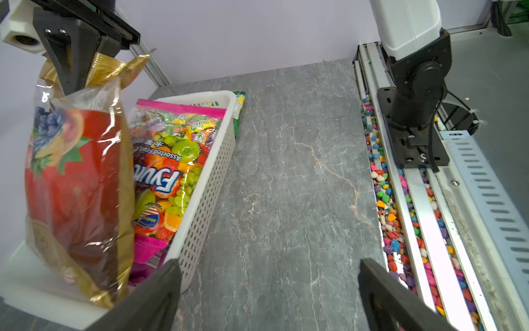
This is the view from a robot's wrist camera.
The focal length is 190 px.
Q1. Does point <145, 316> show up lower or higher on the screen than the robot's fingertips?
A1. lower

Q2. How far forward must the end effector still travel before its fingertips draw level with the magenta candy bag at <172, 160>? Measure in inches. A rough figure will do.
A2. 8 inches

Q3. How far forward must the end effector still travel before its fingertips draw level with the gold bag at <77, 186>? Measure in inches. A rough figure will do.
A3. 3 inches

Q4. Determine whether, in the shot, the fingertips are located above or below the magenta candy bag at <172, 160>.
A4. below

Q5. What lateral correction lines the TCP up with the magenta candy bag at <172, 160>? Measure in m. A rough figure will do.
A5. left by 0.15 meters

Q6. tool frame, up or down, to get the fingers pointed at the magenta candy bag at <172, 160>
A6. down

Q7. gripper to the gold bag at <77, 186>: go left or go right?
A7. left

